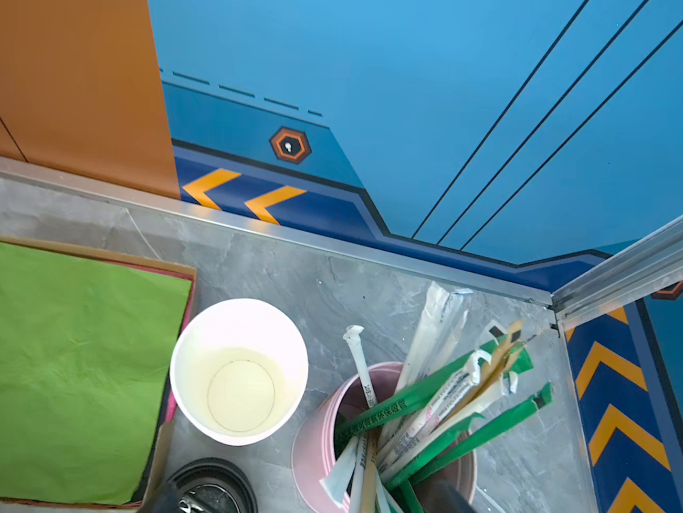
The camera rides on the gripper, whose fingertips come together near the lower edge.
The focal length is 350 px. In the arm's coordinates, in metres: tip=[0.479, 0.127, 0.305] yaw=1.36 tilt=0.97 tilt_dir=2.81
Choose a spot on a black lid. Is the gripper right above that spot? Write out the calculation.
Black lid: at (213, 486)
Going straight down, the gripper lands at: (259, 503)
Offset right in the image ≈ -0.039 m
Offset up in the image ≈ 0.011 m
Image right, in the arm's axes = (cos(yaw), sin(yaw)) = (cos(1.36), sin(1.36)) = (0.209, 0.978)
Image up, in the arm's axes = (-sin(yaw), cos(yaw)) = (-0.978, 0.209)
Move = offset right * image right + offset up * image up = -0.039 * (0.209, 0.978) + 0.011 * (-0.978, 0.209) = (-0.019, -0.036) m
Goal = tip + move = (0.479, 0.127) + (-0.019, -0.036) = (0.460, 0.091) m
Distance to move = sqrt((-0.019)^2 + (-0.036)^2) = 0.041 m
Lined up (within 0.02 m)? 0.041 >= 0.02, so no
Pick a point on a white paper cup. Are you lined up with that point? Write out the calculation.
White paper cup: at (241, 362)
Going straight down, the gripper lands at: (259, 503)
Offset right in the image ≈ -0.026 m
Offset up in the image ≈ 0.111 m
Image right, in the arm's axes = (cos(yaw), sin(yaw)) = (cos(1.36), sin(1.36)) = (0.209, 0.978)
Image up, in the arm's axes = (-sin(yaw), cos(yaw)) = (-0.978, 0.209)
Move = offset right * image right + offset up * image up = -0.026 * (0.209, 0.978) + 0.111 * (-0.978, 0.209) = (-0.114, -0.002) m
Goal = tip + move = (0.479, 0.127) + (-0.114, -0.002) = (0.365, 0.125) m
Distance to move = sqrt((-0.114)^2 + (-0.002)^2) = 0.114 m
Lined up (within 0.02 m)? 0.114 >= 0.02, so no
